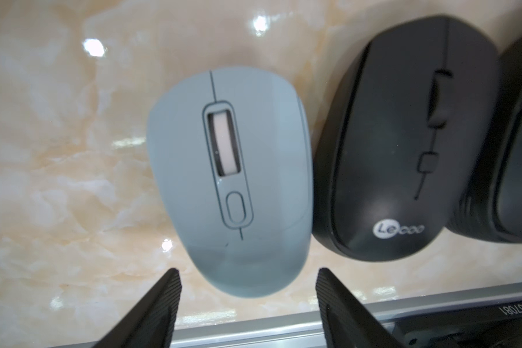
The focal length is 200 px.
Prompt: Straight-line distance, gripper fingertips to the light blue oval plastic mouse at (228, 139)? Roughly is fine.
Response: Distance is 3 inches.

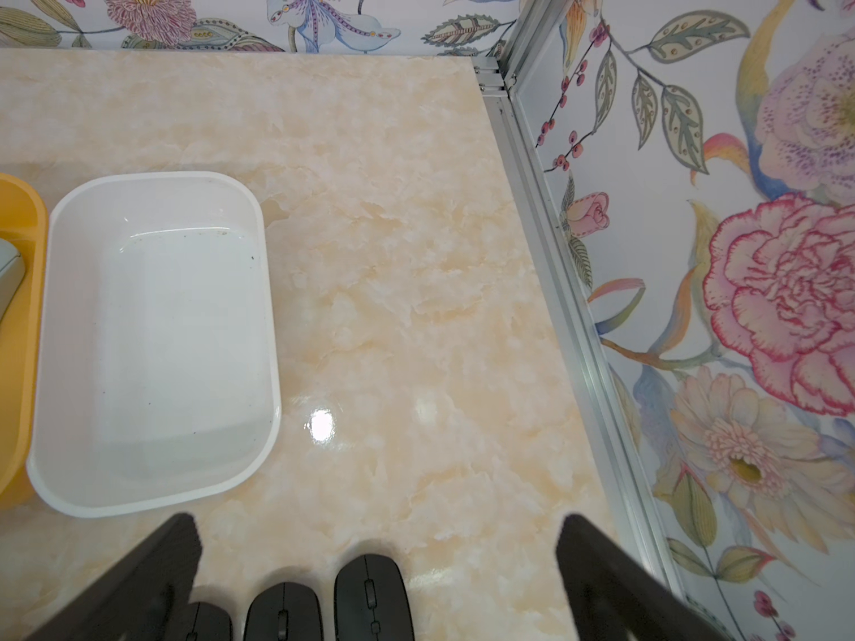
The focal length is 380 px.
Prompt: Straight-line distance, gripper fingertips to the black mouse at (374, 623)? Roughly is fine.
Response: Distance is 9 inches.

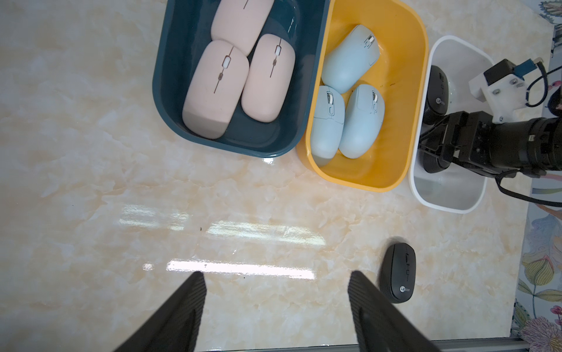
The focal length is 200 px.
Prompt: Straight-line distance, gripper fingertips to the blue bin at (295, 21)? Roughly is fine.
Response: Distance is 13 inches.

